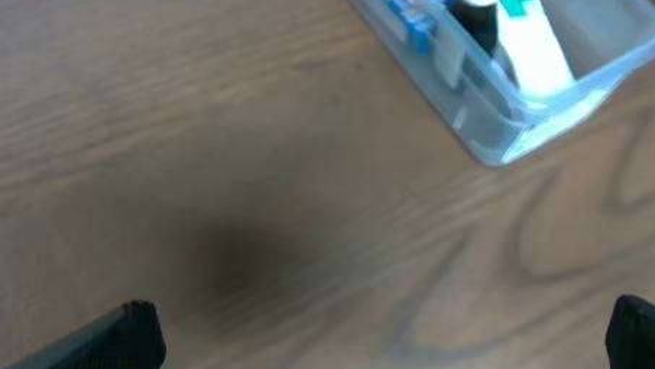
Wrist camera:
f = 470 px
Find which of the point at <117, 112> and the point at <469, 68> lies farther from the camera. Reply in plain English.
Checking the point at <117, 112> against the point at <469, 68>, the farther from the camera turns out to be the point at <117, 112>.
How far is the point at <318, 115> beyond the point at <239, 366> as seen from the camera? Reply in plain English.
Along the optical axis, the point at <318, 115> is offset behind the point at <239, 366> by 7.8 centimeters.
Please tell me the depth of the point at <271, 54> as seen from the camera. Reply in plain English.
The point at <271, 54> sits 40.0 centimeters from the camera.
i need the depth for the point at <375, 225>
Reply in plain English.
The camera sees the point at <375, 225> at a depth of 32.8 centimeters.
Could you estimate how far the point at <425, 222> is from the camera? Reply in plain English.
As far as I can tell, the point at <425, 222> is 32.7 centimeters from the camera.
What distance separates the point at <117, 112> from the point at <375, 225>? Reply in plain English.
Going straight from the point at <117, 112> to the point at <375, 225> covers 22.1 centimeters.
